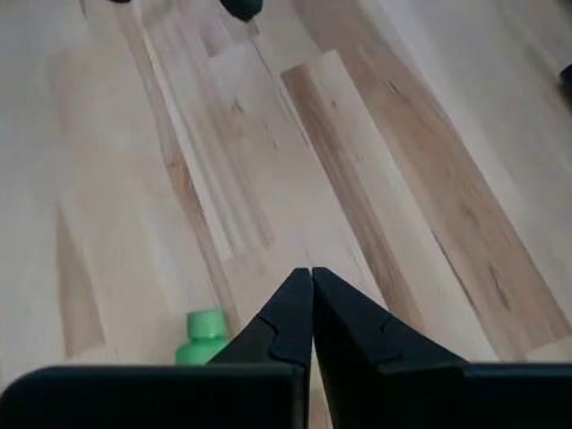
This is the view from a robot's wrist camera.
For this image, is the point at x=472, y=344 less than 11 cm away from the camera? (Y/N)
N
Which is nearer in depth, the point at x=454, y=291 or the point at x=268, y=135?
The point at x=454, y=291
Tell me how far it is between the point at x=66, y=144 and the point at x=411, y=280. Measure in centimeters.
Around 27.4 cm
The point at x=66, y=144 is how far from the camera (centimeters)?
Around 30.2 cm
Would you say the point at x=122, y=275 lies more than 60 cm from where the camera is? (Y/N)
N
